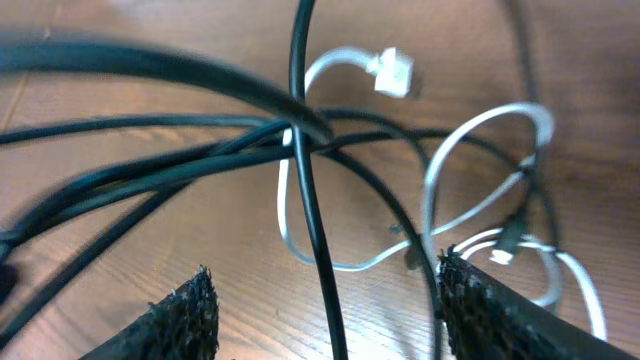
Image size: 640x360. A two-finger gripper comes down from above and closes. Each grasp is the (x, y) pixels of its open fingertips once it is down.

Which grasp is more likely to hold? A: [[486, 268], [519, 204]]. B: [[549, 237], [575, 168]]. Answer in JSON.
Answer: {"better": "A", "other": "misses"}

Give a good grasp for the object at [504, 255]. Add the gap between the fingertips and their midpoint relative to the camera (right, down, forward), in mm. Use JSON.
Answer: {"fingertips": [[486, 220], [538, 250]], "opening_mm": 35, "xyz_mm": [132, 38, 219]}

